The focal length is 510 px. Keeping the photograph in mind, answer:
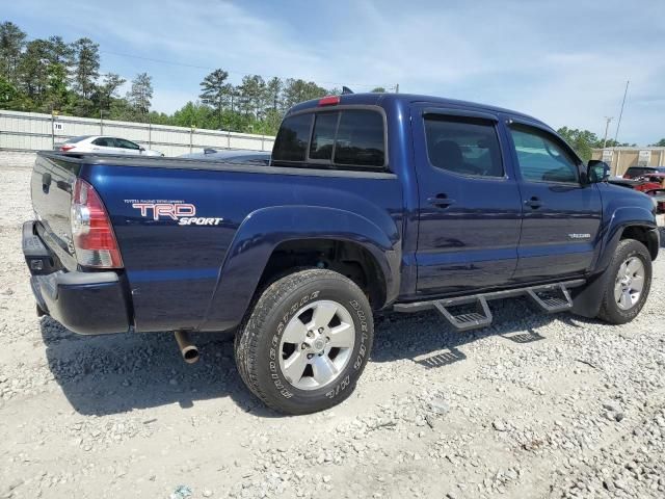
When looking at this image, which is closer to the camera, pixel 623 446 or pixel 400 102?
pixel 623 446

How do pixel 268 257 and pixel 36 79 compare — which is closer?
pixel 268 257

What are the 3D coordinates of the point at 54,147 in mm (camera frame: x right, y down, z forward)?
(-14613, -5381, 26891)

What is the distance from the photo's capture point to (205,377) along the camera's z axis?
3.56 metres

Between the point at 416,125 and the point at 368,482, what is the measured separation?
2.30 meters

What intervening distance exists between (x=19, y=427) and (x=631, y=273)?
5.38m

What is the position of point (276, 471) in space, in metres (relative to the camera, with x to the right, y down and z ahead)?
(-0.28, 1.14, 2.62)

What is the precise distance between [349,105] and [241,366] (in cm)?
212

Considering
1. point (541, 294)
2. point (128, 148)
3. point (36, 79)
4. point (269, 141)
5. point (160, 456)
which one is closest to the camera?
point (160, 456)

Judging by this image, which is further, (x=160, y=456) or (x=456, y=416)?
(x=456, y=416)

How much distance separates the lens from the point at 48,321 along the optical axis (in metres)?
4.21

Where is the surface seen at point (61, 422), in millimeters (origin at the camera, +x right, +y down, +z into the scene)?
(-1539, 984, 2908)

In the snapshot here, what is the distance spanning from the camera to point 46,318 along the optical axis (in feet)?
14.1

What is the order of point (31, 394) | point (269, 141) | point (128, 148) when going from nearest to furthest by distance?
point (31, 394), point (128, 148), point (269, 141)

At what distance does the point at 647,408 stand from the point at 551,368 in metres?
0.73

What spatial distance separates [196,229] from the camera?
259 cm

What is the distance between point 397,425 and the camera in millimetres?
3111

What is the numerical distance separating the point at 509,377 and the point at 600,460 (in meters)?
1.02

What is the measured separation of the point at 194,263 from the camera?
8.64 ft

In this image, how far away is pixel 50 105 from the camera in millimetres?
46812

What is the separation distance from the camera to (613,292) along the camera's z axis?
500cm

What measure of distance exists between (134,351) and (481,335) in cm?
298

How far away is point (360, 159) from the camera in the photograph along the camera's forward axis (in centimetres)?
374
